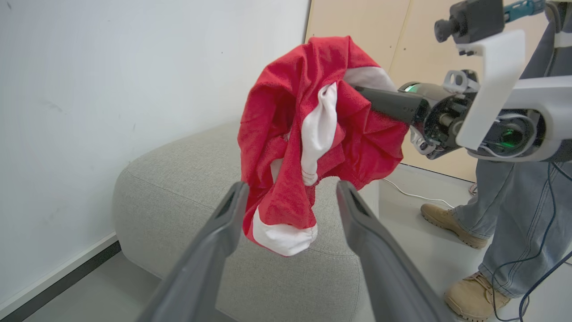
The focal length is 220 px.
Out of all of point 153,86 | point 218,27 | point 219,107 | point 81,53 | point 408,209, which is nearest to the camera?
point 81,53

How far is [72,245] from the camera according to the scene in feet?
1.66

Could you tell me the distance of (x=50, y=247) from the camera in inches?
18.18

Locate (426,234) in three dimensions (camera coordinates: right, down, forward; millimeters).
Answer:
(618, 280, 941)

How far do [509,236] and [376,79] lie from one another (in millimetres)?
675

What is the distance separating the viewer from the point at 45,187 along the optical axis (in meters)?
0.43

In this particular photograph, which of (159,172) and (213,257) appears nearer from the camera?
(213,257)

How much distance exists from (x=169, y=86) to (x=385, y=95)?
653 millimetres

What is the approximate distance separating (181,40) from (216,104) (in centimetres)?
26.7

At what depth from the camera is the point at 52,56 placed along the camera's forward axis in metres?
0.38

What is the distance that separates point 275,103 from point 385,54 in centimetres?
143.2

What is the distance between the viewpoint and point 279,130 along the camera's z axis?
208 mm

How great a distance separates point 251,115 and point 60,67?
1.568 feet

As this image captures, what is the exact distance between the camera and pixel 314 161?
0.19 m

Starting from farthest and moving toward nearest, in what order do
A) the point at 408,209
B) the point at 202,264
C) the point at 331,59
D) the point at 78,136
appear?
the point at 408,209
the point at 78,136
the point at 331,59
the point at 202,264

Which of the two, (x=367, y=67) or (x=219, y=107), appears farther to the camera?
(x=219, y=107)

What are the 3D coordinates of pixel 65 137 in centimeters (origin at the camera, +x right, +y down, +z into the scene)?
(-46.5, -6.9, 43.7)

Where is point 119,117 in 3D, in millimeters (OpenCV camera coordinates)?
(-419, -132, 533)

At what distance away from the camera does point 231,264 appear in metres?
0.37

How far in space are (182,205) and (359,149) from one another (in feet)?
1.08

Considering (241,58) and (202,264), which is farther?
(241,58)

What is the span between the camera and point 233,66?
0.89 metres

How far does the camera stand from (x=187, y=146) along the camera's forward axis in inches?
20.49
